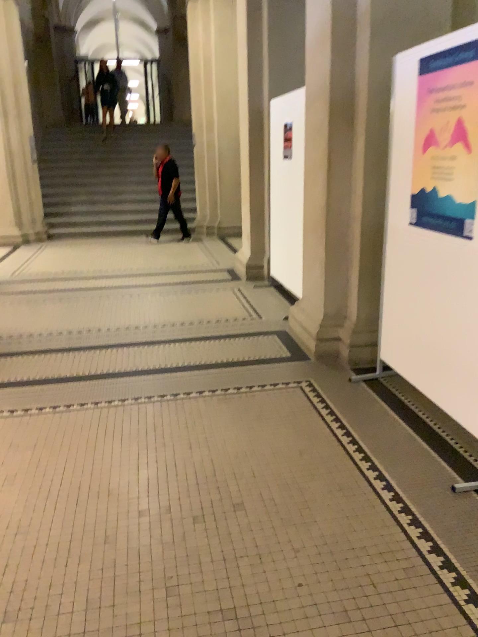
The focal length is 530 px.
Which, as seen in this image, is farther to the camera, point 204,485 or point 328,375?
point 328,375

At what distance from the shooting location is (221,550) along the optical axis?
2.00 metres

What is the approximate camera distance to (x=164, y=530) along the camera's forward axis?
2119mm

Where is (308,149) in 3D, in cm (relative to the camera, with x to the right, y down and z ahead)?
(49, -112, 367)

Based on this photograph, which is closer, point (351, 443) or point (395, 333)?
point (351, 443)

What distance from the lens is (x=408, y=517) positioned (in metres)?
2.14

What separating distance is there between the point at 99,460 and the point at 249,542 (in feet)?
3.13

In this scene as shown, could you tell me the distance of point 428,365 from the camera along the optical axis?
2.85 meters

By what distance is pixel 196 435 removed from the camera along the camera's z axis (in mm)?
2840

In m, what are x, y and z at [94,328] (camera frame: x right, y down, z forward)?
(-1.24, 0.15, 4.59)

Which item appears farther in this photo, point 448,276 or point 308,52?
point 308,52

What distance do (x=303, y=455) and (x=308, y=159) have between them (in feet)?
6.76

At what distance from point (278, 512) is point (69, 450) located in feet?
3.83

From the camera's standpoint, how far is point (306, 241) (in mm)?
3830

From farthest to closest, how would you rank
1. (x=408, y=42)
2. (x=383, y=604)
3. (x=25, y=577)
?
(x=408, y=42), (x=25, y=577), (x=383, y=604)

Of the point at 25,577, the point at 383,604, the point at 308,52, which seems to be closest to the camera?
the point at 383,604

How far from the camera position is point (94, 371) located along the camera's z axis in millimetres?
3682

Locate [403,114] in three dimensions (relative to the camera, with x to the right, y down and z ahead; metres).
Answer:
(0.88, -1.05, 2.84)

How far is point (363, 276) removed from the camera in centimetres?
359

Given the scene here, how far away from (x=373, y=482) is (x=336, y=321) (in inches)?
61.4

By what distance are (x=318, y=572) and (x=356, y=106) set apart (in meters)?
2.70

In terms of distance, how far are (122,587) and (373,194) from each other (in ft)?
8.77

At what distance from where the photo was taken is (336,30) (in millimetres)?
3338
